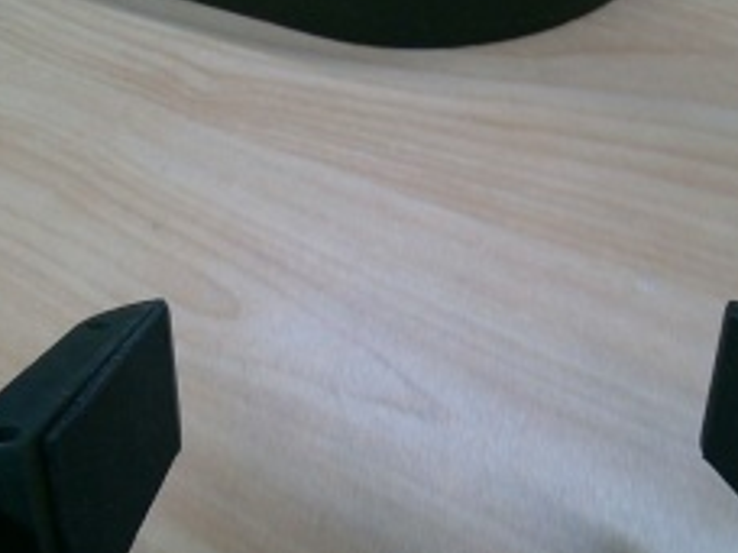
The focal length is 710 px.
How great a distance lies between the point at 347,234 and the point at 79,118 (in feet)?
0.30

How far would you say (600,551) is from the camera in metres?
0.11

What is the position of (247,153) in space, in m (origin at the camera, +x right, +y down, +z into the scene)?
(-0.031, -0.032, 0.186)

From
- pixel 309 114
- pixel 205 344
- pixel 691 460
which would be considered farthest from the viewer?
pixel 309 114

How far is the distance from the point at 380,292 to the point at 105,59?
127 mm

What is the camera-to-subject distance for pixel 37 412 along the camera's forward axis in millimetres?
68

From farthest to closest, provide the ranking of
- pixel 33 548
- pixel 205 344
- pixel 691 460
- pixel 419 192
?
pixel 419 192, pixel 205 344, pixel 691 460, pixel 33 548

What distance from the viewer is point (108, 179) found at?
0.603 feet

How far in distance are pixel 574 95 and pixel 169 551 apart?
148 mm

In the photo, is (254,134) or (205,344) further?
(254,134)

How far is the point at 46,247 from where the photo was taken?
0.17 m

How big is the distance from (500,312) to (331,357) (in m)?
0.04

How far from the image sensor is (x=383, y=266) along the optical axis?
15.7cm

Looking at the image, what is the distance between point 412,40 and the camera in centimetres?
20.6

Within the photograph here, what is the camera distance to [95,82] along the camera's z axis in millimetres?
212

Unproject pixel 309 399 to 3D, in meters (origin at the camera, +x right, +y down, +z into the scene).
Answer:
(-0.012, 0.024, 0.137)

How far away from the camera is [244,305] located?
15.4cm

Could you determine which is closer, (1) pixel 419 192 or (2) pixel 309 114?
(1) pixel 419 192

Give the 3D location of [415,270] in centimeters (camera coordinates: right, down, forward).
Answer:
(1.0, -0.1, 15.6)

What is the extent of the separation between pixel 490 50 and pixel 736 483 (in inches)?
5.83

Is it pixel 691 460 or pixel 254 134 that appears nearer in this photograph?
pixel 691 460

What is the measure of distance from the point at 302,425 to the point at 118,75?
0.13m

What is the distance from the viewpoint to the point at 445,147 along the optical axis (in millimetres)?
180
